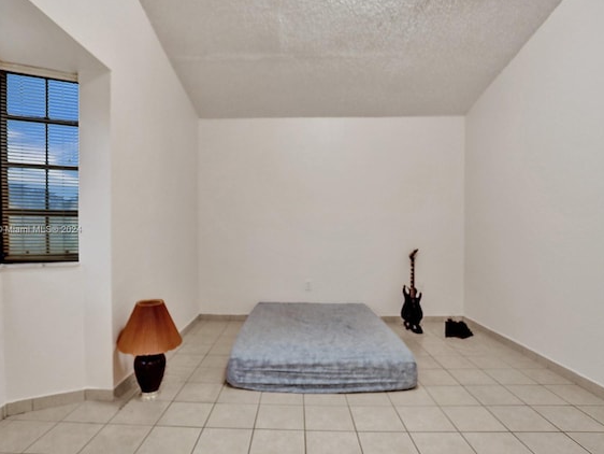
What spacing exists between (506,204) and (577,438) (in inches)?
84.5

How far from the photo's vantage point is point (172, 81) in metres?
3.29

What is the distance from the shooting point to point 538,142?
119 inches

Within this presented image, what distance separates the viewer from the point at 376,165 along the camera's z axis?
4257 mm

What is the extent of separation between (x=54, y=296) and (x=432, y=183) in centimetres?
405

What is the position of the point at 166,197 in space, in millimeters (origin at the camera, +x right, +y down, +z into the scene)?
(-1314, -283, 3142)

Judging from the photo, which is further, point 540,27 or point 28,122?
point 540,27

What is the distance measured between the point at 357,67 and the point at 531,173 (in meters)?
1.93

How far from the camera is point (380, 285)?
13.9 ft

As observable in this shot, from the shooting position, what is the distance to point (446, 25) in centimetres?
298

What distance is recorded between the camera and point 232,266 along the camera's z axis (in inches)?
166

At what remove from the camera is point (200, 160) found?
4.22m

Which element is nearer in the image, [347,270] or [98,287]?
[98,287]

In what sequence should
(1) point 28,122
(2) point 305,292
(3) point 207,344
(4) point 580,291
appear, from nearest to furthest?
(1) point 28,122 < (4) point 580,291 < (3) point 207,344 < (2) point 305,292

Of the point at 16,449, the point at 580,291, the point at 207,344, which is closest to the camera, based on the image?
the point at 16,449

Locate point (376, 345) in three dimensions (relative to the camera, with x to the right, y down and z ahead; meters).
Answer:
(0.60, 0.96, 2.70)

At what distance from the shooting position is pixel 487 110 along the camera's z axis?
3797 mm

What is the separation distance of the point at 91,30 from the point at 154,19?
0.92 meters

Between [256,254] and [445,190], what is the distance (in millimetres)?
2529

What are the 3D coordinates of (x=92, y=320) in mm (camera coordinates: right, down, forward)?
(-1400, 622, 2151)

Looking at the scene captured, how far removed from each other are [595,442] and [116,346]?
9.60 feet

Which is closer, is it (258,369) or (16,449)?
(16,449)

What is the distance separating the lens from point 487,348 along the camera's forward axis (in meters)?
3.36
